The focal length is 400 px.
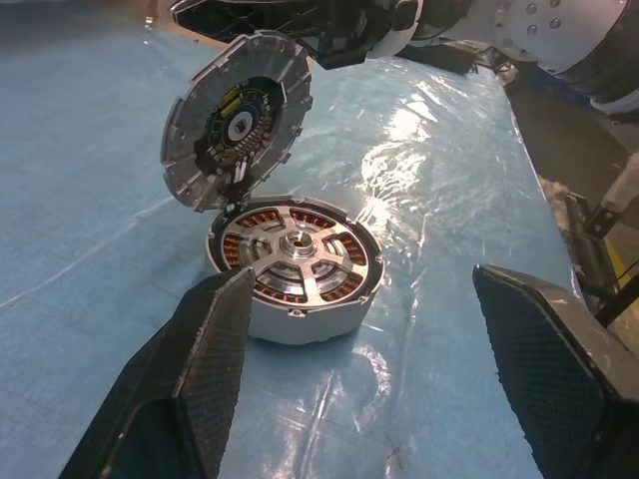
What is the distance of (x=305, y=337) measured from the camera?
18.8 centimetres

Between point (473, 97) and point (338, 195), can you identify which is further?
point (473, 97)

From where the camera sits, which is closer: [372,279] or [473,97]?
[372,279]

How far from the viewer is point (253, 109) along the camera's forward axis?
182mm

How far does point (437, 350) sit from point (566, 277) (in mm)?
164

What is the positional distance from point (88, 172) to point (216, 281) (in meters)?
0.236

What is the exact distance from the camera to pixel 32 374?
0.510ft

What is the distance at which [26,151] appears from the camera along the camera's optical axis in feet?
0.901

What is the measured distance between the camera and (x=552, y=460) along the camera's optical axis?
71mm

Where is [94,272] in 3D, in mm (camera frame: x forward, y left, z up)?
(202, 119, -16)

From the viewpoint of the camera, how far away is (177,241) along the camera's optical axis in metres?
0.234

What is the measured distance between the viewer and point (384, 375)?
7.51 inches

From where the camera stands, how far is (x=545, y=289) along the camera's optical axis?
79mm

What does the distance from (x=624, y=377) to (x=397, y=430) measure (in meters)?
0.126

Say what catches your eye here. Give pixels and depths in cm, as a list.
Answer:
- motor housing (297, 263): 19.5 cm
- lid (238, 122): 18.0 cm

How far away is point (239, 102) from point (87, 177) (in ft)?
0.516

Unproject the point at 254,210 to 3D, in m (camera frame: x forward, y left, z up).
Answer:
(0.216, 0.037, 0.018)

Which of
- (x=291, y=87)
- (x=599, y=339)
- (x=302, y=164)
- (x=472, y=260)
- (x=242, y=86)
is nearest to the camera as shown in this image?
(x=599, y=339)
